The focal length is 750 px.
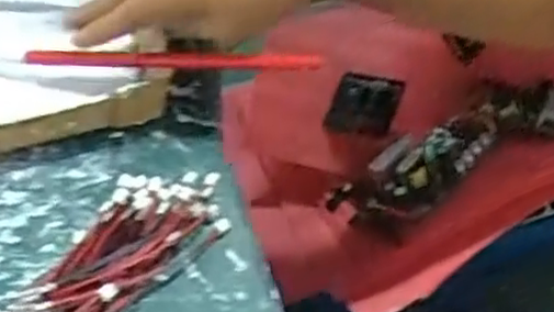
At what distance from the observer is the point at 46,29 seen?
540 mm

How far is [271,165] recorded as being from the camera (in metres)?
1.045

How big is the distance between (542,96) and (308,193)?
348 mm

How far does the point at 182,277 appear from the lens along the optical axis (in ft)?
1.462

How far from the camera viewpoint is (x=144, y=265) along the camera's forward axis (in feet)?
1.434

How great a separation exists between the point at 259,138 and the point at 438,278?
0.293 m

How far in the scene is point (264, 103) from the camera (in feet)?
3.158

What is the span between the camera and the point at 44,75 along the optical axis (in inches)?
20.51

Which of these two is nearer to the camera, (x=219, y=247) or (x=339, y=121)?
(x=219, y=247)

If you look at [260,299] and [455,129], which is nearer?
[260,299]

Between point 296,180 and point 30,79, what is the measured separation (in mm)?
598

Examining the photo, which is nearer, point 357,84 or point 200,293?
point 200,293

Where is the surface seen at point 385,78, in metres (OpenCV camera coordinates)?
(0.146, -0.104, 1.010)

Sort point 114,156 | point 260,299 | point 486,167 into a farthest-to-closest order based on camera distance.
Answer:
point 486,167, point 114,156, point 260,299

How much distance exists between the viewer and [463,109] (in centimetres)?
102.9

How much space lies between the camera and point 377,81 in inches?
40.00

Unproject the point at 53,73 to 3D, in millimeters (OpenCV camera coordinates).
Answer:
(-156, -58, 518)

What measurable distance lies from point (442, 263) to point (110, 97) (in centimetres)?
58.0

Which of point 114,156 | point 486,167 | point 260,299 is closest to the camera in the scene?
point 260,299

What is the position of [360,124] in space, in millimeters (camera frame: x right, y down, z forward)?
(117, -44, 1056)

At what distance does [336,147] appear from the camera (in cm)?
106.6

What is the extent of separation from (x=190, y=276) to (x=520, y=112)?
69.4 centimetres

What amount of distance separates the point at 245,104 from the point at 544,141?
1.312 ft
